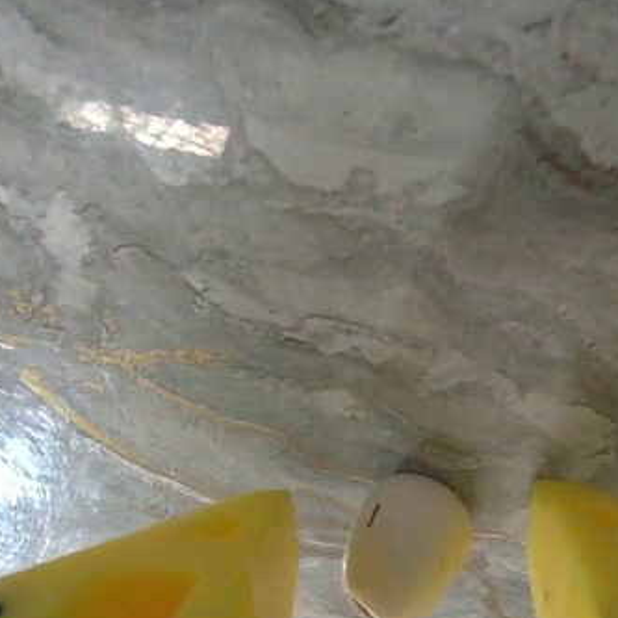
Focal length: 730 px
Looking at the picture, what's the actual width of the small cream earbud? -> 1.4 cm
